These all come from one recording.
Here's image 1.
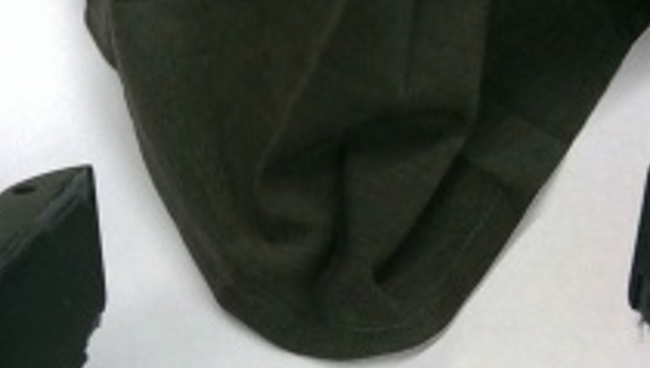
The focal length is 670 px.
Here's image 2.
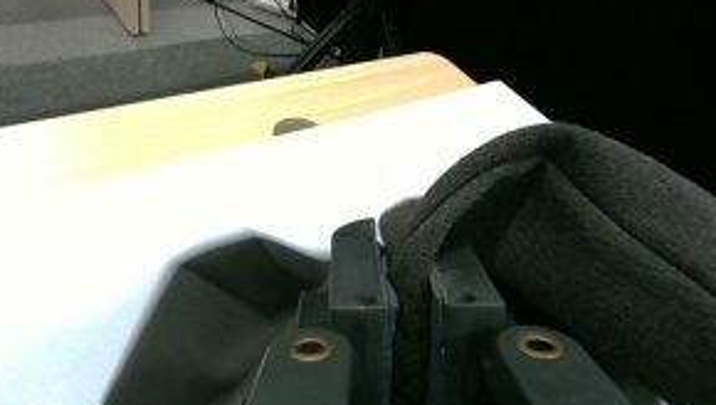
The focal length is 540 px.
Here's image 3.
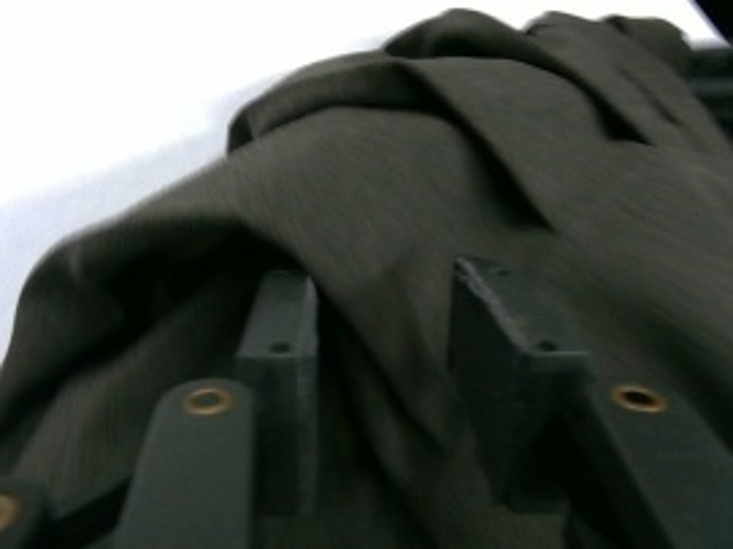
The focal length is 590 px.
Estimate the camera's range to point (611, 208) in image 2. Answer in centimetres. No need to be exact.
10

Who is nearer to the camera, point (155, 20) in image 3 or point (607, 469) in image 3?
point (607, 469) in image 3

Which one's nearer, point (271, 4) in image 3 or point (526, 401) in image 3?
point (526, 401) in image 3

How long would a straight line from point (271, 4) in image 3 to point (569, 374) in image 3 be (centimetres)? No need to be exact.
22

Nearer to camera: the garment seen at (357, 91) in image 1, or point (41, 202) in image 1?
point (41, 202) in image 1

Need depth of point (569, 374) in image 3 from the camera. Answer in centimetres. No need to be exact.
8

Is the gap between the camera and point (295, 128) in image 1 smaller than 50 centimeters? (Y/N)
Y

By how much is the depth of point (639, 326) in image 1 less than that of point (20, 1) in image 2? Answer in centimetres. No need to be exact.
143

